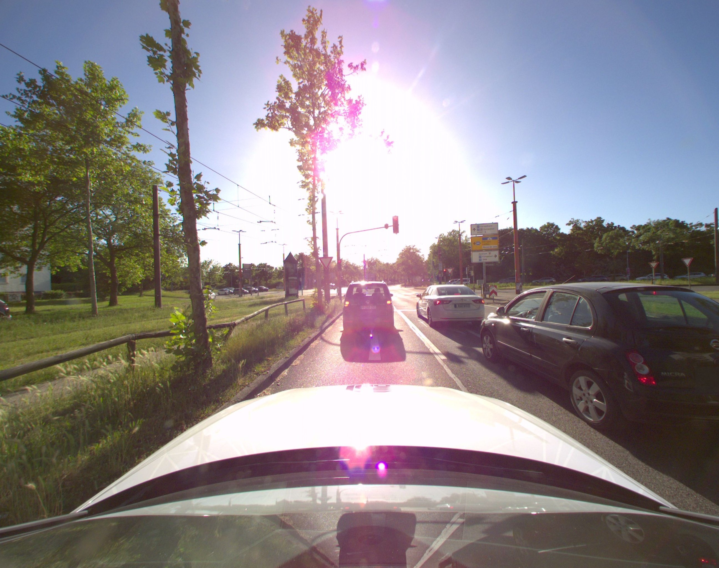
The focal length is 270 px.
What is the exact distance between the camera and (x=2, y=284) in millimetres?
35210

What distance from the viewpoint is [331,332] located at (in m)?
8.62

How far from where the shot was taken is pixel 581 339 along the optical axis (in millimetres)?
2958

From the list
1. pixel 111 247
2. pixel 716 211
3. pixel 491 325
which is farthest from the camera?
pixel 716 211

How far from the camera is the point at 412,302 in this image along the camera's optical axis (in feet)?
69.3

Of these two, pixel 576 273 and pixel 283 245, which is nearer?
pixel 576 273

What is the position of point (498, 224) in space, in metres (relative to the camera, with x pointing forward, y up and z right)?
(22.35, 4.76, 11.12)

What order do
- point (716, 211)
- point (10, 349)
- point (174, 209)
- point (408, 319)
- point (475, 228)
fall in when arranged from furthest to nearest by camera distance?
point (716, 211) > point (475, 228) > point (408, 319) > point (10, 349) > point (174, 209)

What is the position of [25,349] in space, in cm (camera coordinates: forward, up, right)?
(649, -161, -817)

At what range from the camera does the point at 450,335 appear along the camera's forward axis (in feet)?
25.5

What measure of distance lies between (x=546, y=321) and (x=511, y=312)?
110 cm

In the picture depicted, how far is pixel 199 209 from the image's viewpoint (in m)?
4.29

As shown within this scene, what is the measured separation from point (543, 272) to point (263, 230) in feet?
215

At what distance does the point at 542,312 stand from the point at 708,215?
47609 mm

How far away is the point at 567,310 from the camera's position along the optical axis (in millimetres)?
3644

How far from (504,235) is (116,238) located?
2740 inches

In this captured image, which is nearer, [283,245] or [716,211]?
[716,211]

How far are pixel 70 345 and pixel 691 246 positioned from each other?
79432 mm

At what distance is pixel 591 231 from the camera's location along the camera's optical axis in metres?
61.5

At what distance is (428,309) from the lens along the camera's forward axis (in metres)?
9.66

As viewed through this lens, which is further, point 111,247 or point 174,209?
point 111,247

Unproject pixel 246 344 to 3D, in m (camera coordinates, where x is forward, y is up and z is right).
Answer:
(5.41, -1.23, -2.38)

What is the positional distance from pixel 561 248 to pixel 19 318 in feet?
298
